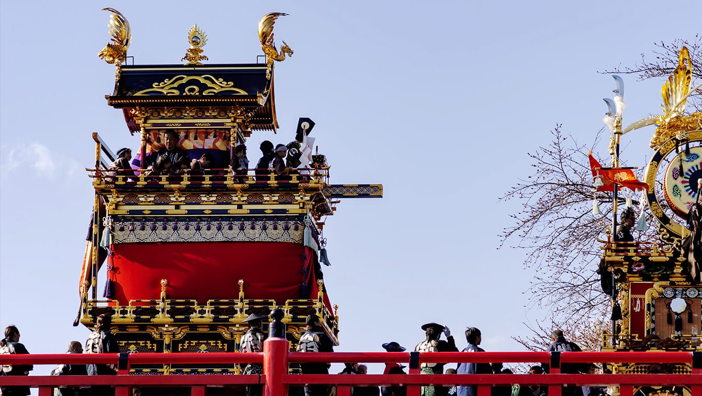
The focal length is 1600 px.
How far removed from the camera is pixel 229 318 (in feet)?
131

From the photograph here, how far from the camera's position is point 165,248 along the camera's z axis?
4128 cm

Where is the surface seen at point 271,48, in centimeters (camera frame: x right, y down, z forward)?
(-213, -399, 4278)

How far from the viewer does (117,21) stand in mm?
42812

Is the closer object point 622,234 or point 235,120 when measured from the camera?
point 622,234

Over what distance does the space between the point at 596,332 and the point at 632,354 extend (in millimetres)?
16723

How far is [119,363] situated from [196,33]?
73.5 ft

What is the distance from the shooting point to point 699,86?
3341 centimetres

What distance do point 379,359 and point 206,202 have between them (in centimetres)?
1965

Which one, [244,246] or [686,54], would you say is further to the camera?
[244,246]

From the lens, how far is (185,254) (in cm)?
4119

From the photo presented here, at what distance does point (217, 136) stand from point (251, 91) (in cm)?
158

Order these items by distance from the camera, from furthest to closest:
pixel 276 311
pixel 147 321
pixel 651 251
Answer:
pixel 147 321, pixel 651 251, pixel 276 311

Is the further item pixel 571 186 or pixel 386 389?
pixel 571 186

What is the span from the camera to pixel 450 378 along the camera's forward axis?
22.3m

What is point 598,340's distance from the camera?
1521 inches

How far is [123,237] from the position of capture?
4131 cm

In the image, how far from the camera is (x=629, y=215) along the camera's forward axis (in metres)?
32.9

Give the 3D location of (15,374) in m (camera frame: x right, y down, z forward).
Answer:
(-4.95, 2.61, 23.70)

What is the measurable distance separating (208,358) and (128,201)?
1978 centimetres

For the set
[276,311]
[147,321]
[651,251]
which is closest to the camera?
[276,311]

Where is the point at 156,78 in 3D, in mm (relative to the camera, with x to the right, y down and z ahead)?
(-5135, -3153, 42438)

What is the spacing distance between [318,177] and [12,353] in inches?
716
